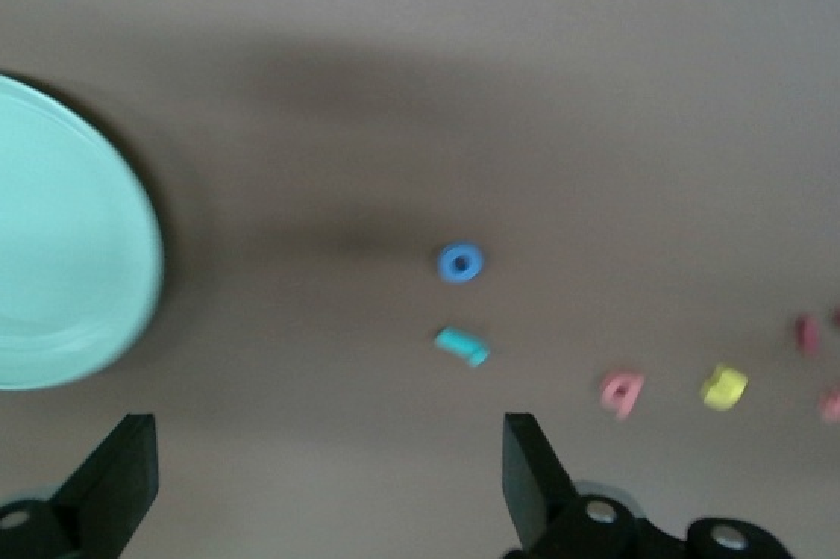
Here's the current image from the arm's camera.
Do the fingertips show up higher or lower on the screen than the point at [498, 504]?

higher

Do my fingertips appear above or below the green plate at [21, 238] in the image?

below

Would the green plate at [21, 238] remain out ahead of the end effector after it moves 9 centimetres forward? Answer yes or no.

yes

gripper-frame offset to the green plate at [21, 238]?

left by 19.6 centimetres, then up by 2.5 centimetres, then forward by 18.5 centimetres

